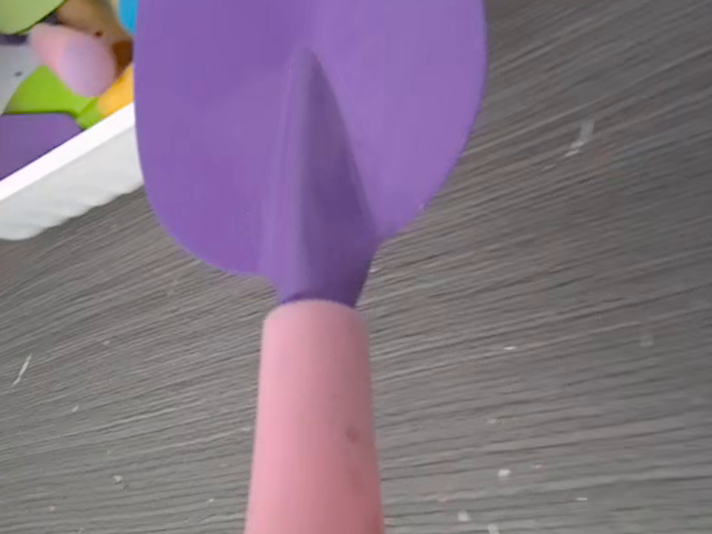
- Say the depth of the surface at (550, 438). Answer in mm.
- 214 mm
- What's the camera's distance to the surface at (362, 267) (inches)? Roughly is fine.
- 4 in
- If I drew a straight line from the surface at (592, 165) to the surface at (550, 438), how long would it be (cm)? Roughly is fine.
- 9 cm
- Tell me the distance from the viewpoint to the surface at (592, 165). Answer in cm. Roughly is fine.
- 22 cm
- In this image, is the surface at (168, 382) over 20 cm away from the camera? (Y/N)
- Y
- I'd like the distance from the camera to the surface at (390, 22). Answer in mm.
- 108 mm
